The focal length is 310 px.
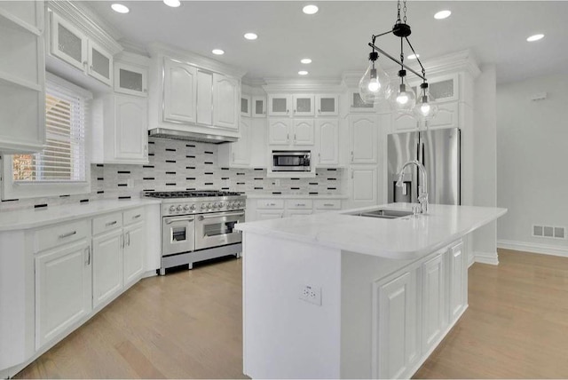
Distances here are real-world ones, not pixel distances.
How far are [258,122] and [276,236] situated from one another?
3.72m

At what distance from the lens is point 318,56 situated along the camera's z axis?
4.00m

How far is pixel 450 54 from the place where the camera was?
3.88 m

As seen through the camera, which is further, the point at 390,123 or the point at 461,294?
the point at 390,123

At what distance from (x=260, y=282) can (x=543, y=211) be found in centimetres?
525

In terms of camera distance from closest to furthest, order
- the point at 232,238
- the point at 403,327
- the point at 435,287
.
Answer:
the point at 403,327
the point at 435,287
the point at 232,238

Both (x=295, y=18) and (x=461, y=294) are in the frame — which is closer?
(x=461, y=294)

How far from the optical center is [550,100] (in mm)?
4742

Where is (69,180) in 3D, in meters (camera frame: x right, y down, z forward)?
(-2.16, -0.09, 3.12)

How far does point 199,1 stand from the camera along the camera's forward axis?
9.00 feet

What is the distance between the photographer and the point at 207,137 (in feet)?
13.6

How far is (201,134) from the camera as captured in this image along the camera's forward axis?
4074 millimetres

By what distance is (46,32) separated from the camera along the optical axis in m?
2.44

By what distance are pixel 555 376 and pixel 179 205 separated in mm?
3535

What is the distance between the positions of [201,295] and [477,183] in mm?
3958

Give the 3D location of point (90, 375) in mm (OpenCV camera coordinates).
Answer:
(-1132, 1081, 1808)

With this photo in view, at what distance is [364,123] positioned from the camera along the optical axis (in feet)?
15.5

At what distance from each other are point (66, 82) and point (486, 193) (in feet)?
17.2

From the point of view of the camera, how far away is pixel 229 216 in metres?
4.25

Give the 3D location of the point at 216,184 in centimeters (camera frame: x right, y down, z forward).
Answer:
(-107, -9, 489)

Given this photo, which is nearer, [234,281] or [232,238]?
[234,281]

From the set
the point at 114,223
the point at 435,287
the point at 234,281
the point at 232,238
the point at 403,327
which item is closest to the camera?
the point at 403,327

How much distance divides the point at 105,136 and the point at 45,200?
3.17 feet
